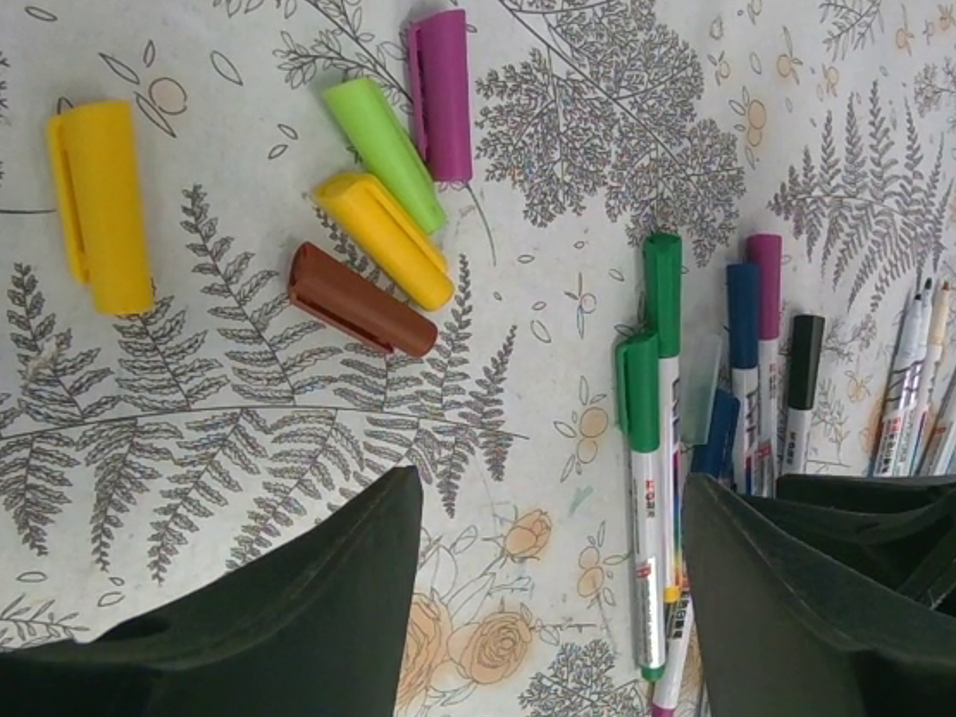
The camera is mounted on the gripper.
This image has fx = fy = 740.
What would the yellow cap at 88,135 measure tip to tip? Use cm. Approximately 4.1 centimetres.
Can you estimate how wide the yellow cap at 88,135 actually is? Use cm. Approximately 1.5 centimetres.
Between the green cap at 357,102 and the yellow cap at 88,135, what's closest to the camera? The yellow cap.
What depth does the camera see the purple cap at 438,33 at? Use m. Approximately 0.182 metres.
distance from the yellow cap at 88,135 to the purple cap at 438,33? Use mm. Approximately 83 millimetres.
